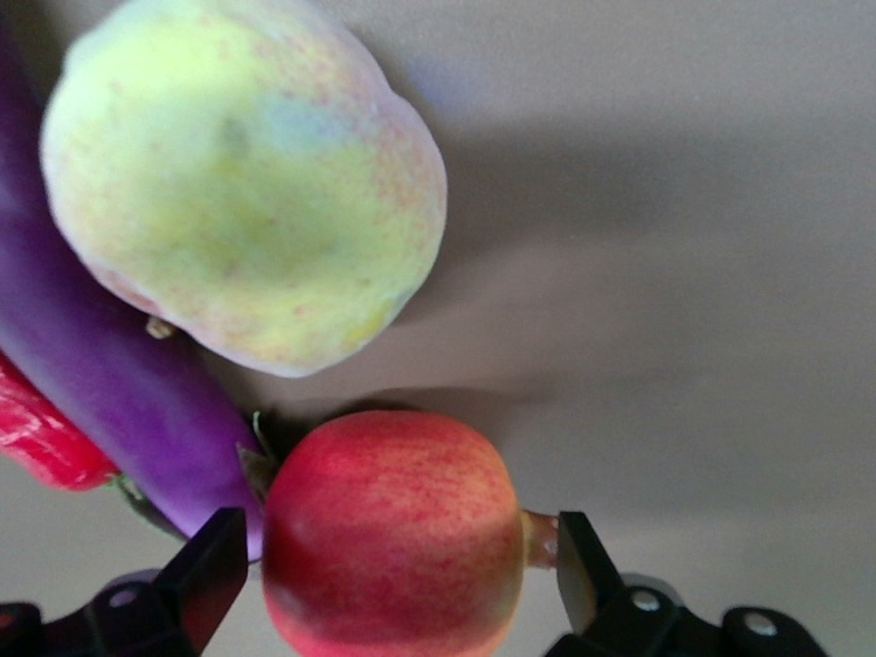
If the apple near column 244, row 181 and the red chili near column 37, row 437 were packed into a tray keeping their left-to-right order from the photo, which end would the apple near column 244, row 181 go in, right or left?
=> Right
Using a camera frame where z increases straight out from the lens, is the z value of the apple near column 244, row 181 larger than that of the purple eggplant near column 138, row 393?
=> No
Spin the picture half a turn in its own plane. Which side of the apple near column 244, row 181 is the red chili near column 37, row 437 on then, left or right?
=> Right
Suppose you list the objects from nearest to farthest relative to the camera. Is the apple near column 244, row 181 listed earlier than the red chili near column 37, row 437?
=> Yes
